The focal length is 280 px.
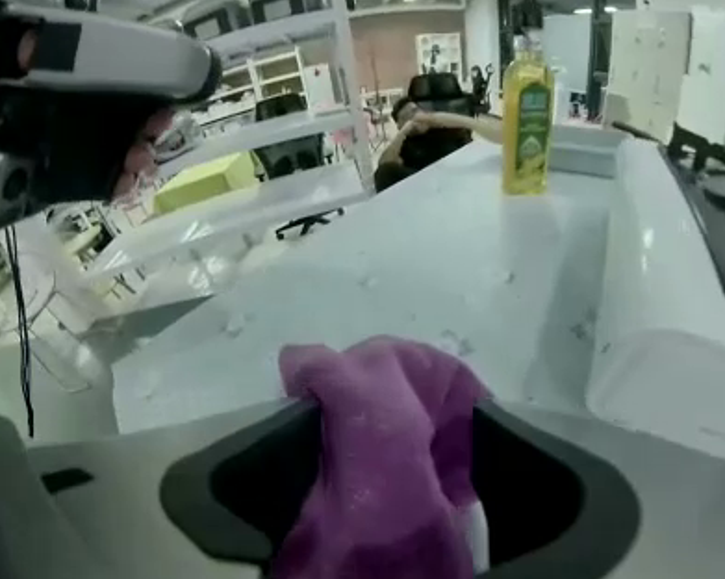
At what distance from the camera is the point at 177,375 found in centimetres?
18.7

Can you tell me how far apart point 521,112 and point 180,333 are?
0.384 meters

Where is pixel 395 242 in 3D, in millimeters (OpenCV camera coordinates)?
(31, -45, 261)

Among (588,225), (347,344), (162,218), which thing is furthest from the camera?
(162,218)

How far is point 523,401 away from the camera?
0.127 metres

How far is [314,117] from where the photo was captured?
116.5 cm

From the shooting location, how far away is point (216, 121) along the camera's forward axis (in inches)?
200.54

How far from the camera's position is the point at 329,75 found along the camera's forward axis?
15.378 ft

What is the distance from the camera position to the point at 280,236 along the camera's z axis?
2.327 meters

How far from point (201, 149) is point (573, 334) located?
1.555 m

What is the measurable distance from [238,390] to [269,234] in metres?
2.407

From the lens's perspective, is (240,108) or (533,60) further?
(240,108)

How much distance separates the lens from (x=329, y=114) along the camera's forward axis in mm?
1174

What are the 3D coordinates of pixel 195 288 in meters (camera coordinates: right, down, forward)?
(-1.167, 0.007, 1.837)

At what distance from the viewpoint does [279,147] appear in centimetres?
174.9

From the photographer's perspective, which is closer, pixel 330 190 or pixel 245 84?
pixel 330 190

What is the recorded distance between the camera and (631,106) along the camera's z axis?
1699mm

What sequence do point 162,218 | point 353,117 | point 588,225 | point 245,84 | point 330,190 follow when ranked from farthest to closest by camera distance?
point 245,84 → point 162,218 → point 330,190 → point 353,117 → point 588,225

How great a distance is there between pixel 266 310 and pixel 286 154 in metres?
1.887

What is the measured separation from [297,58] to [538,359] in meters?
6.451

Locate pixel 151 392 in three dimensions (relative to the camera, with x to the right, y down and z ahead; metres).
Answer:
(-0.155, 0.077, 0.178)

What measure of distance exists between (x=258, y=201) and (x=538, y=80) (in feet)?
5.007
